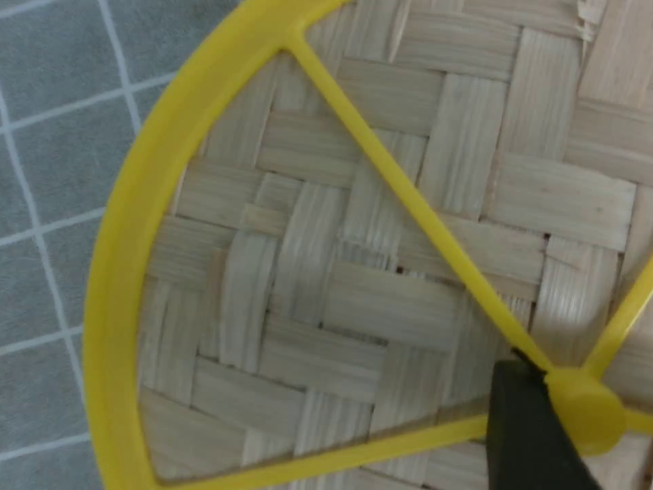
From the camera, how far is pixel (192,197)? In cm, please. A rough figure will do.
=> 15 centimetres
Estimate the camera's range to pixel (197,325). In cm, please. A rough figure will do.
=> 15 centimetres
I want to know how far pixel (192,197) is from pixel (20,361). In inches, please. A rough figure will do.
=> 5 inches
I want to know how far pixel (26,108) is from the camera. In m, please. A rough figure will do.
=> 0.23 metres
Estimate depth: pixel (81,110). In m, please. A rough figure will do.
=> 0.23 metres
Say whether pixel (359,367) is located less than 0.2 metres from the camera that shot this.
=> yep
